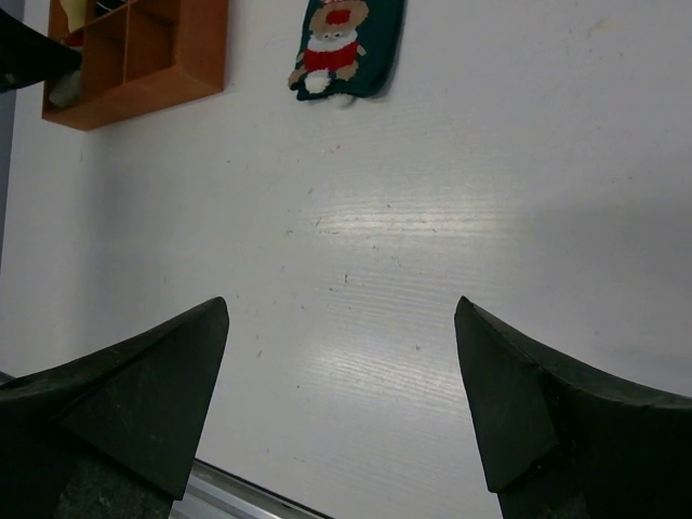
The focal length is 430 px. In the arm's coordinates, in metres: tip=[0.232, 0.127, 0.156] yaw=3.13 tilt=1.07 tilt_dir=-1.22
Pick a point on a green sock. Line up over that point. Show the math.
Green sock: pixel (349, 42)
Spot straight below the gripper: (473, 302)
Offset right in the image ≈ -0.083 m
Offset up in the image ≈ 0.194 m
Image right, in the arm's axes = (cos(yaw), sin(yaw)) = (cos(3.13), sin(3.13)) = (-1.000, 0.012)
Image up, in the arm's axes = (-sin(yaw), cos(yaw)) = (-0.012, -1.000)
Move = offset right × image right + offset up × image up = -0.083 × (-1.000, 0.012) + 0.194 × (-0.012, -1.000) = (0.081, -0.195) m
Goal = tip + move = (0.232, 0.127) + (0.081, -0.195) = (0.313, -0.068) m
Distance to move = √(0.081² + (-0.195)²) = 0.211 m
Already lined up (within 0.02 m)? 0.211 ≥ 0.02, so no
